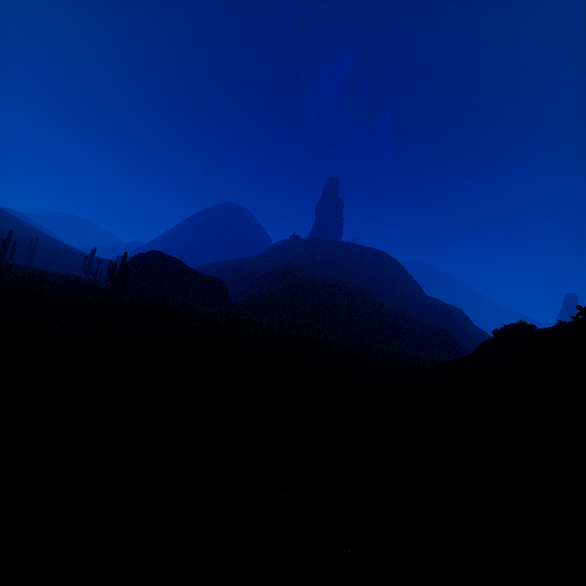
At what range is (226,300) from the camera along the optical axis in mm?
31594

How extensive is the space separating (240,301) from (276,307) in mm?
3979

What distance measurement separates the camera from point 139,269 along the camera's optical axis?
29.1 meters

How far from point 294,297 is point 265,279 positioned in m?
17.0

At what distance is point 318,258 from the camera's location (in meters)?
66.6

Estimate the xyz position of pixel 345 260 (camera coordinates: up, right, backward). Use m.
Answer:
(7.63, 12.35, -68.75)

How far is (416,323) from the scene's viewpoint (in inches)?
1694

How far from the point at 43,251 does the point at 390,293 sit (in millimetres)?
69260

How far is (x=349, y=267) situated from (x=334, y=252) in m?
10.3

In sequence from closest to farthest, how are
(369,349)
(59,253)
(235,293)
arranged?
(369,349), (235,293), (59,253)

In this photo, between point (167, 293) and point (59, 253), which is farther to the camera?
point (59, 253)

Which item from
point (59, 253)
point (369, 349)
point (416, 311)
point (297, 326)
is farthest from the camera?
point (59, 253)

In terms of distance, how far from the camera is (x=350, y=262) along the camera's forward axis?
69.5 meters

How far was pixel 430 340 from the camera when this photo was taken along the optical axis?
37.0 meters

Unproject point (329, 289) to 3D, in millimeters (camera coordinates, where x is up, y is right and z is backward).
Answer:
(408, 4606, -37312)

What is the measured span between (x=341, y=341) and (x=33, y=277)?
2040 cm

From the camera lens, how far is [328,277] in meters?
52.8

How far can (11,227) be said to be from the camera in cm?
6544

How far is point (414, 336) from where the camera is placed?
34.6 meters

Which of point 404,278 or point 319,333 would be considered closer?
point 319,333

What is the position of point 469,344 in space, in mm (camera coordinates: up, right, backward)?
(-8530, 29063, -48312)

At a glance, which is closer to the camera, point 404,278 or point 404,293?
point 404,293

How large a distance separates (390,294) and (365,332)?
31.0 meters
